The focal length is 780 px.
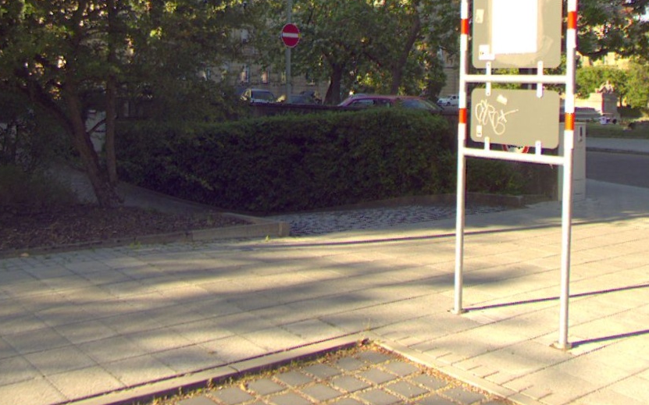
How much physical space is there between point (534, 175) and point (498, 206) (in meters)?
1.25

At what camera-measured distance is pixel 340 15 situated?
39.4m

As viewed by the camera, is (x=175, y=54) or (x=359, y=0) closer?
(x=175, y=54)

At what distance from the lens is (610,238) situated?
8.18 meters

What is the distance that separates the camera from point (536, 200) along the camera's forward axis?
10.5m

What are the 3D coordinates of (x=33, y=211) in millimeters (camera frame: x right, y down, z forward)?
(-2730, 98, 7061)

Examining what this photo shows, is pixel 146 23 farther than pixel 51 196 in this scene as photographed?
No

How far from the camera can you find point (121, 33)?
6.43 metres

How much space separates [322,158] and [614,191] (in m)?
4.24

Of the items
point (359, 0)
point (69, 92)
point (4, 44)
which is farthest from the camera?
point (359, 0)

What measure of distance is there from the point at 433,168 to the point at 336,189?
202cm

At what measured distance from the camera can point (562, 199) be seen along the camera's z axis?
34.7 ft

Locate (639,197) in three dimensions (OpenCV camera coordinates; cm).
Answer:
(403, -11, 1094)

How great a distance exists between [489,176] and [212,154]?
6.18 meters

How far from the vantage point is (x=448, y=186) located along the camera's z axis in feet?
36.8

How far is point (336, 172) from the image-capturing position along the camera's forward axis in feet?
42.1

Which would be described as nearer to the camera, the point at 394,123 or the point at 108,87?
the point at 108,87

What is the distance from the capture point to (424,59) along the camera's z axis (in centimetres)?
522

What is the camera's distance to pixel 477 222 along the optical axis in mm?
8796

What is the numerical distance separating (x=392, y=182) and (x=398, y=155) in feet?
1.59

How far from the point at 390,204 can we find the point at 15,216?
17.2 feet

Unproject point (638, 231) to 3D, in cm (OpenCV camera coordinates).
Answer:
(319, 25, 872)

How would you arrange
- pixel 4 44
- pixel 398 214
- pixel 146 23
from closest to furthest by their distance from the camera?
pixel 4 44 < pixel 146 23 < pixel 398 214
